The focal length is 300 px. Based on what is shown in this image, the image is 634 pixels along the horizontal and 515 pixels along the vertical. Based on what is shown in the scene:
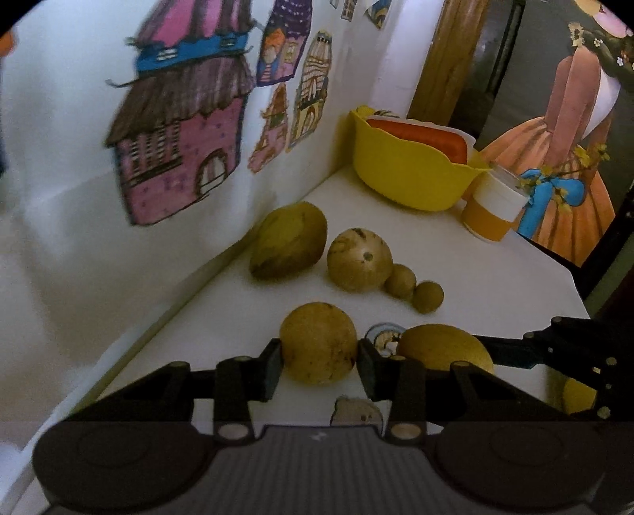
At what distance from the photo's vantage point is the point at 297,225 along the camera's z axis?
20.1cm

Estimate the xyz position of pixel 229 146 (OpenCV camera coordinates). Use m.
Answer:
(-0.047, -0.066, 0.137)

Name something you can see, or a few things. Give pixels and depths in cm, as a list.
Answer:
- stem dimple (368, 256): 21.5 cm
- yellow bowl (408, 178): 32.8 cm
- round brown fruit (318, 349): 14.0 cm
- big oval fruit (289, 242): 19.7 cm
- white table (495, 285): 30.3 cm

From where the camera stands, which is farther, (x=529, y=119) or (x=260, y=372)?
(x=529, y=119)

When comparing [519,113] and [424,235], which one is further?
[519,113]

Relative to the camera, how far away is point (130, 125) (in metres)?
0.080

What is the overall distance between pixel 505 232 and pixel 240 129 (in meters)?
0.398

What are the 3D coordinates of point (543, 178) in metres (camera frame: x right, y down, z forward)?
(0.300, -0.129, 0.294)

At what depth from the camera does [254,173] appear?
0.169 meters

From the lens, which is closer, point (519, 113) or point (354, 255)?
point (354, 255)

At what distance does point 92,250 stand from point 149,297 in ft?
0.148

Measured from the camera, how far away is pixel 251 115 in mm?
137

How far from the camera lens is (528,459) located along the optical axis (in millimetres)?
39

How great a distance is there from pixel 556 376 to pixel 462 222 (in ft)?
0.886

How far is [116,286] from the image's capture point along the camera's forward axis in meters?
0.106

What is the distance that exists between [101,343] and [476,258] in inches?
15.10

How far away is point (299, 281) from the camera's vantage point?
22.8cm

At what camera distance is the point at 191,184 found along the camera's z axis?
0.127 meters
